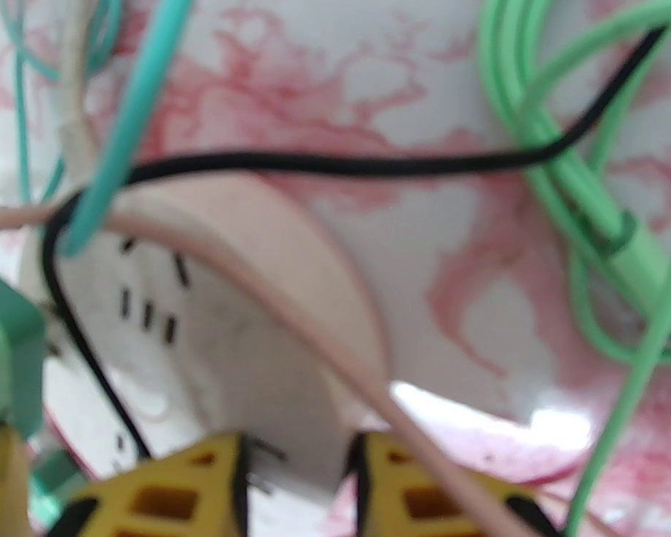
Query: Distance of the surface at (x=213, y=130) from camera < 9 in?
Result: Yep.
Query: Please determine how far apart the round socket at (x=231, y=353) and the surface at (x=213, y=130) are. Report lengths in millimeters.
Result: It comes to 53 mm.
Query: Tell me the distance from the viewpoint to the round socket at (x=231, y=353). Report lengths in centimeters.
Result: It's roughly 8.8 cm from the lens.
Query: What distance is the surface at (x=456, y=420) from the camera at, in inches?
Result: Around 4.3 in.
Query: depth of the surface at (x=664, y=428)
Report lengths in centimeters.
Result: It's about 9.0 cm away.
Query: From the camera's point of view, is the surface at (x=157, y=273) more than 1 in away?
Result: Yep.
